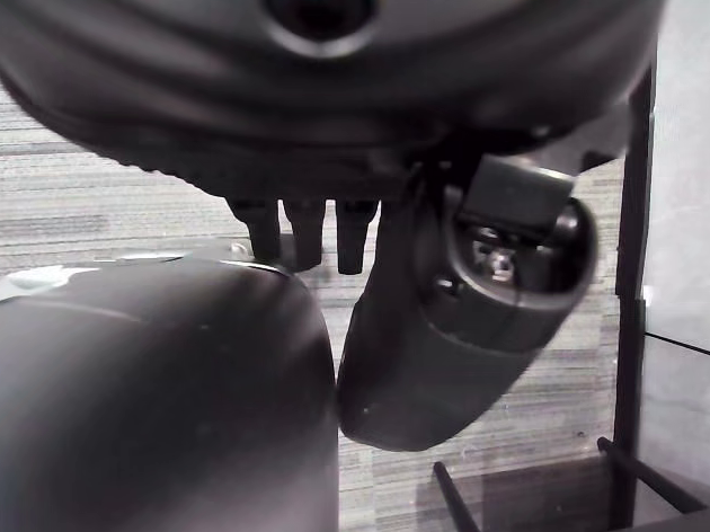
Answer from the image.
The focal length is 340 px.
Prompt: Report the depth value at the surface at column 233, row 328. Tell me briefly.
Response: Around 8.9cm.

Prompt: Report the depth value at the surface at column 20, row 348. Tell me briefly.
Response: Around 7.8cm.

Prompt: Report the depth value at the surface at column 284, row 352. Tell me briefly.
Response: Around 8.8cm.

Prompt: Report the depth value at the surface at column 432, row 463. Tell me briefly.
Response: Around 70.0cm.

